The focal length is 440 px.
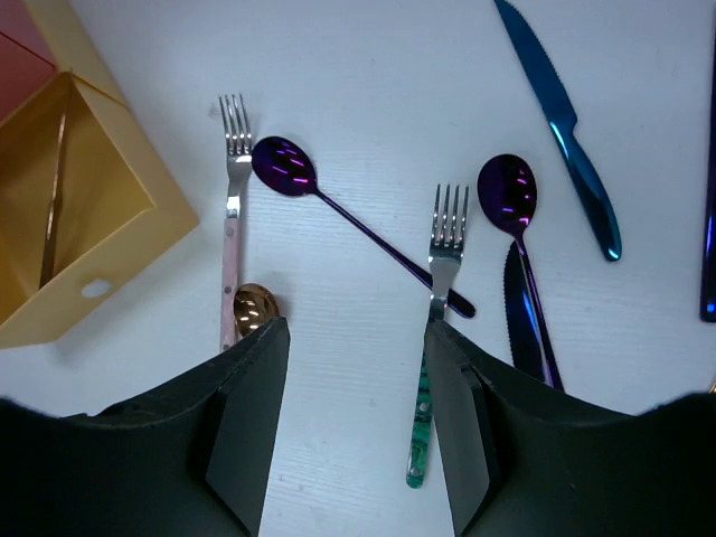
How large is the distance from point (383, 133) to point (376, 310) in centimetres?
13.6

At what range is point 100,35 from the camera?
41.8 cm

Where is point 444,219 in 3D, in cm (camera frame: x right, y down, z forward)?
(6.6, -3.4, 32.0)

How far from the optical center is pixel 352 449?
32.3 cm

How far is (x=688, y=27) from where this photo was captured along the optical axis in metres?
0.30

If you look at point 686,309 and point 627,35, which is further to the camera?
point 627,35

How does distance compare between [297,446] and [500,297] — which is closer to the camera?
[500,297]

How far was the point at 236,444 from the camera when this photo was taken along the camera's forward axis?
0.297 ft

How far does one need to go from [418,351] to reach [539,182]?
148mm

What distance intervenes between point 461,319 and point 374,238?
0.284 ft

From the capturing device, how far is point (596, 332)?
29.3 centimetres

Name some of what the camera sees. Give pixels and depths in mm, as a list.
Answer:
- pink-handled fork (232, 224): 354 mm
- blue knife (565, 123): 308 mm
- dark serrated knife (515, 324): 304 mm
- teal-handled fork (444, 251): 319 mm
- purple spoon (286, 168): 334 mm

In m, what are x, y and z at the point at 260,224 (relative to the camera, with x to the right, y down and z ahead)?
(-0.076, -0.034, 0.358)

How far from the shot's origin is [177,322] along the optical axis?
367mm

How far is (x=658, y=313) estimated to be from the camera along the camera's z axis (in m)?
0.28

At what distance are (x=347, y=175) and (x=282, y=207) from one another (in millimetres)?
58

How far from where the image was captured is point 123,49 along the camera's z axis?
1.344 feet
